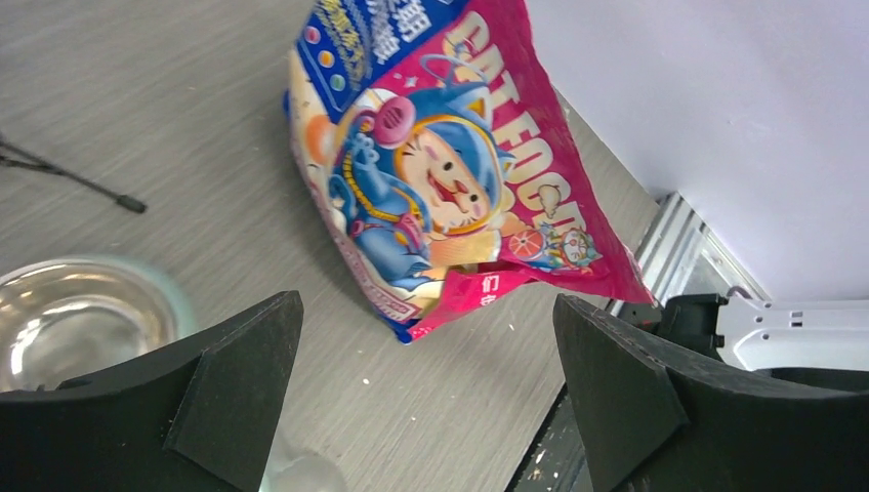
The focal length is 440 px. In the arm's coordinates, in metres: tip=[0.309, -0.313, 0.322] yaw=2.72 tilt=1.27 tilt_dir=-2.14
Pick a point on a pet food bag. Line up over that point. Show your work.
Pet food bag: pixel (436, 153)
Where the gripper would land: (294, 374)
Error right in the picture ≈ 0.046 m
Error up in the picture ≈ 0.123 m
Picture right, in the arm's axes = (cos(yaw), sin(yaw)) = (cos(2.72), sin(2.72)) = (-0.912, 0.409)
Picture up, in the arm's axes = (-sin(yaw), cos(yaw)) = (-0.409, -0.912)
Move = error right * picture right + error up * picture up = 0.046 * (-0.912, 0.409) + 0.123 * (-0.409, -0.912) = (-0.092, -0.093) m
Target = tip + move = (0.309, -0.313) + (-0.092, -0.093) = (0.217, -0.406) m
Distance to move = sqrt((-0.092)^2 + (-0.093)^2) = 0.131 m
Lined up already (within 0.02 m)? 0.131 >= 0.02, so no
